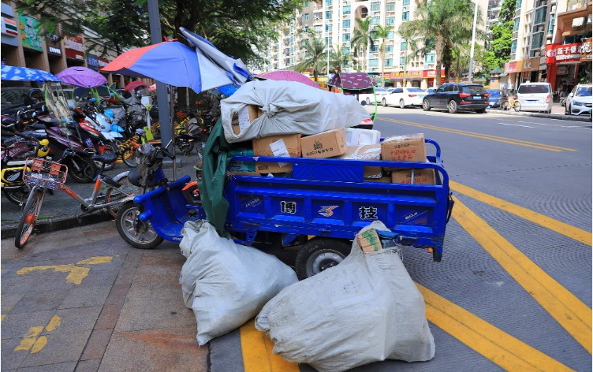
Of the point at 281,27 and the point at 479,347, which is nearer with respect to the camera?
the point at 479,347

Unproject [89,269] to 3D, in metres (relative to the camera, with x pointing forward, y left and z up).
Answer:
(4.18, 2.10, -0.85)

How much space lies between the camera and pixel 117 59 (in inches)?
177

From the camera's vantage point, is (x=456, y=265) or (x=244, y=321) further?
(x=456, y=265)

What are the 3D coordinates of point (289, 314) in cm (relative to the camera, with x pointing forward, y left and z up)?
(269, 5, -84)

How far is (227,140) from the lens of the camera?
3.64m

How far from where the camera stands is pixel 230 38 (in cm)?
1470

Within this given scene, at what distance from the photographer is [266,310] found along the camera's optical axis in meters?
2.96

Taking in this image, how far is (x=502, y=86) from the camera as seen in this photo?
50.1 m

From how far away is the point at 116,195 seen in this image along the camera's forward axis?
5.69 metres

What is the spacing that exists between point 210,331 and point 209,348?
12 centimetres

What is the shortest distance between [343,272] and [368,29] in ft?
224

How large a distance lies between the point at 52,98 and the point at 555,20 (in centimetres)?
3866

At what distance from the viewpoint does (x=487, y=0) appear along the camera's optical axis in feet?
221

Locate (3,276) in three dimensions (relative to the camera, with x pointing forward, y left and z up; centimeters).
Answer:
(407, 289, -89)

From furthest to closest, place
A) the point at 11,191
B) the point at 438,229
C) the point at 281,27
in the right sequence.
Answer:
1. the point at 281,27
2. the point at 11,191
3. the point at 438,229

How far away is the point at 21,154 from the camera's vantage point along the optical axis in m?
6.75

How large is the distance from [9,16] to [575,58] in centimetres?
3721

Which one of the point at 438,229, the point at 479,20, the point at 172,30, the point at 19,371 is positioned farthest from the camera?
the point at 479,20

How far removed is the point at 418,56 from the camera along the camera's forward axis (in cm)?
6594

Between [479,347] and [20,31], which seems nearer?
[479,347]

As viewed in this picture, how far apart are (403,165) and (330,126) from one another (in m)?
0.83

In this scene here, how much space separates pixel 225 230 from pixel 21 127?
7790 millimetres
